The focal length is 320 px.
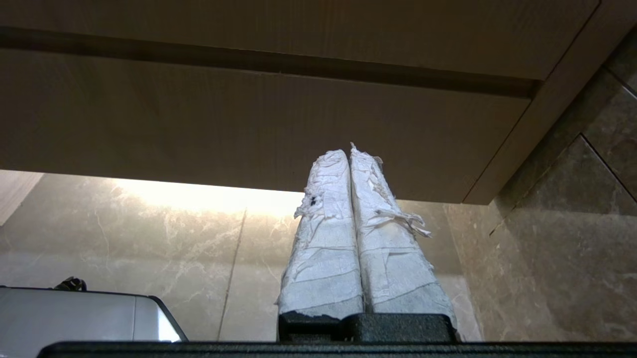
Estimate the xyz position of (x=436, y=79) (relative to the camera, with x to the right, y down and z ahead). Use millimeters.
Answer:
(175, -149, 478)

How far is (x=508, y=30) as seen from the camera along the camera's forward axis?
418 millimetres

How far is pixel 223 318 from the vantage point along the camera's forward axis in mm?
700

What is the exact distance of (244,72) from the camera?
468 mm

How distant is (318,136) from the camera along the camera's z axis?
21.79 inches

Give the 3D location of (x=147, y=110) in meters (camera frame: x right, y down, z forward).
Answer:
(-0.272, -0.108, 0.506)

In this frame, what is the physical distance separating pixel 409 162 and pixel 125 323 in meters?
0.524

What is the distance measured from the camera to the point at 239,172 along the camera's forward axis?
23.86 inches

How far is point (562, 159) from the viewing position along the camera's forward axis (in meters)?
0.531

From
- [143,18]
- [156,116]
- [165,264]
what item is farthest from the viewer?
[165,264]

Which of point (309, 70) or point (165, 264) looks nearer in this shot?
point (309, 70)

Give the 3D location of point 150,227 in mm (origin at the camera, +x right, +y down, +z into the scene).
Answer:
(-438, 126, 828)

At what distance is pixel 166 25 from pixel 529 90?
0.533 metres

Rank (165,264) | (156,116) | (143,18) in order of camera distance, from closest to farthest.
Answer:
1. (143,18)
2. (156,116)
3. (165,264)

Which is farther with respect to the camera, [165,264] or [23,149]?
[165,264]

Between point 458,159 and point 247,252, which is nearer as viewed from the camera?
point 458,159

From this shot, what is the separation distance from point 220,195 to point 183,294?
290 mm

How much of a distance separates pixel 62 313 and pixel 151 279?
29.9 centimetres

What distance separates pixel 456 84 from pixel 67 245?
0.928 metres

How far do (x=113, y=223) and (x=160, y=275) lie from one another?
0.684 ft

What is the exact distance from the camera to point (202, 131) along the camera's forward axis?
0.534 meters

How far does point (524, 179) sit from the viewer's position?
618 millimetres

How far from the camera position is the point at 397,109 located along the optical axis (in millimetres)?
512
